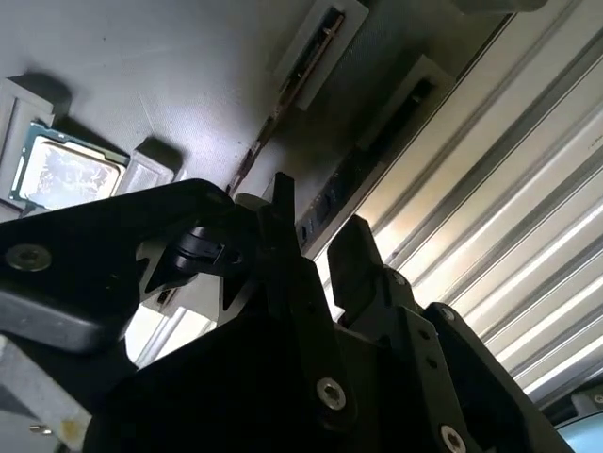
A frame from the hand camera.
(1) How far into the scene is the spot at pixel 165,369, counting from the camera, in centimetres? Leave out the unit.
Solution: 6.5
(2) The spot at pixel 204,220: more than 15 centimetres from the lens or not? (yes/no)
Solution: no
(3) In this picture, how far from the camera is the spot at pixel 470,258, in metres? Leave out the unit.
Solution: 0.189
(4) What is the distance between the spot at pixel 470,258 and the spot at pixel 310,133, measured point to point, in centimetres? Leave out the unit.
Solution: 10.6
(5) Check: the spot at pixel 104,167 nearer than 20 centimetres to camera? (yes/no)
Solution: yes
